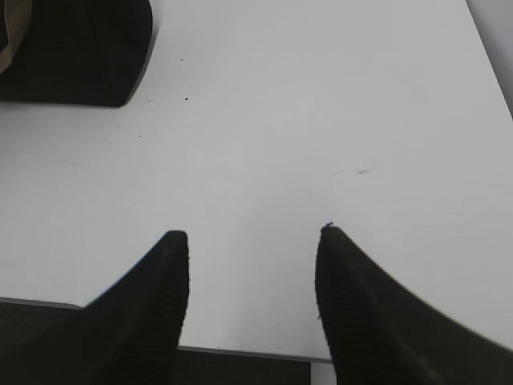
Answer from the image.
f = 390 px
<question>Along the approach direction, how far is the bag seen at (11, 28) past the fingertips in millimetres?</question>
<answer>256</answer>
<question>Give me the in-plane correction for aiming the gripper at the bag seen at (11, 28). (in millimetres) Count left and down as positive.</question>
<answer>(+196, -50)</answer>
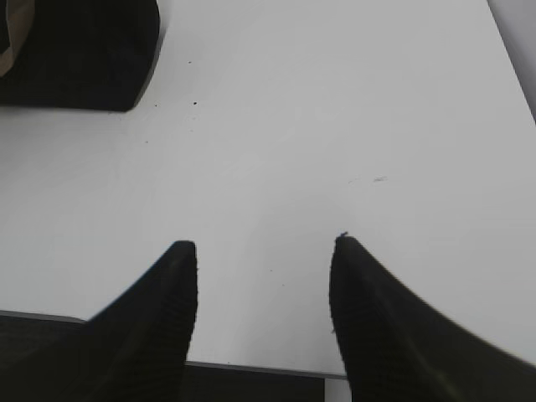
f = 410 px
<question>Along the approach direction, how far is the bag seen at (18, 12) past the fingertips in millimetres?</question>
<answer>268</answer>
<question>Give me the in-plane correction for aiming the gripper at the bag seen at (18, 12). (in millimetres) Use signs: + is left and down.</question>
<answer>(+195, -62)</answer>
